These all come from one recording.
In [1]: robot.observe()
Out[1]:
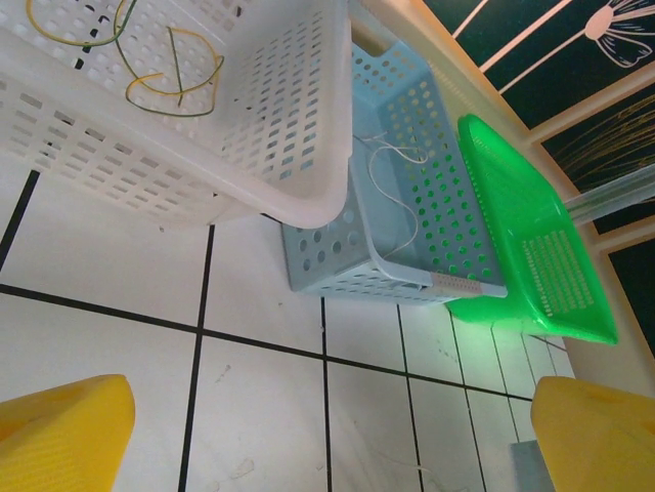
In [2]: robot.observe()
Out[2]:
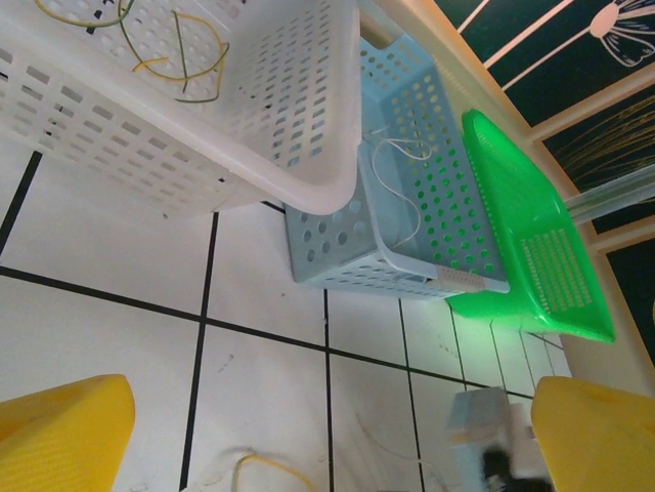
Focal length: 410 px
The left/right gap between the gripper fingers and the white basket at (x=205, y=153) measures 4 cm left.
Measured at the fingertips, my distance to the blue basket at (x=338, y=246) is 17 cm.
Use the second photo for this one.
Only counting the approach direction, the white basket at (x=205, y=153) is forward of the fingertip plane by 7 cm.
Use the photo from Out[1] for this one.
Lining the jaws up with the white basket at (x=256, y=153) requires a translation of 5 cm left and 1 cm up.
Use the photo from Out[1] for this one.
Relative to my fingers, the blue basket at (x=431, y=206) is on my right.
